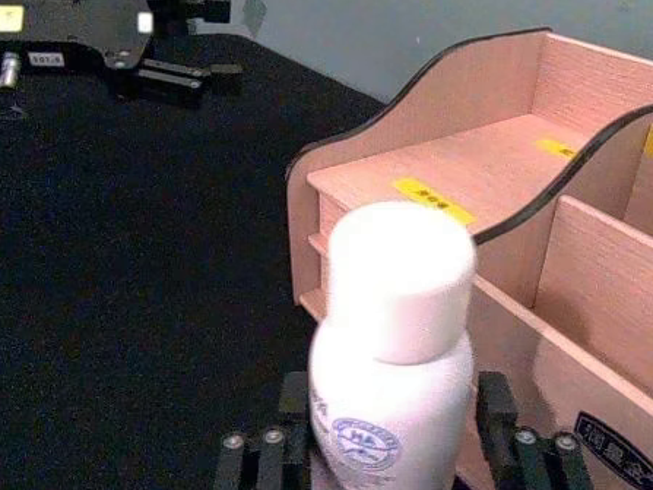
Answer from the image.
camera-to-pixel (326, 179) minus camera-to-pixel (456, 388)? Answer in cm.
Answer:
14.9
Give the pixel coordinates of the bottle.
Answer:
(396, 373)
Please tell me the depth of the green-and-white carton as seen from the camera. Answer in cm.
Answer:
Not in frame.
